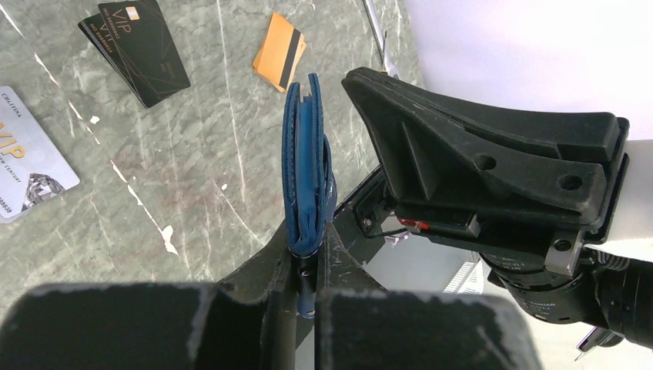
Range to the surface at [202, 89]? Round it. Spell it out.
thirty-seven centimetres
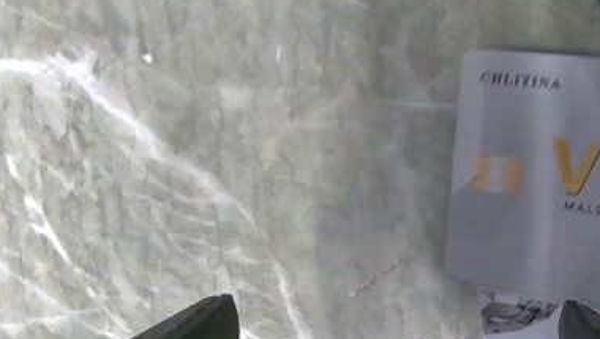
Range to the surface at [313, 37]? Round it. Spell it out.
nineteen centimetres
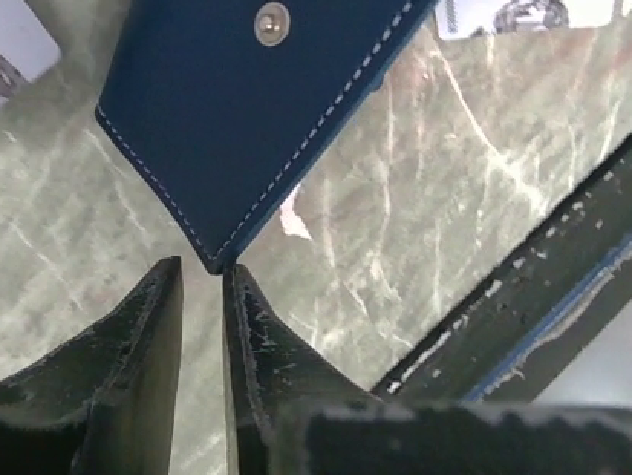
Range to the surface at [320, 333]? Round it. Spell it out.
twenty-eight centimetres
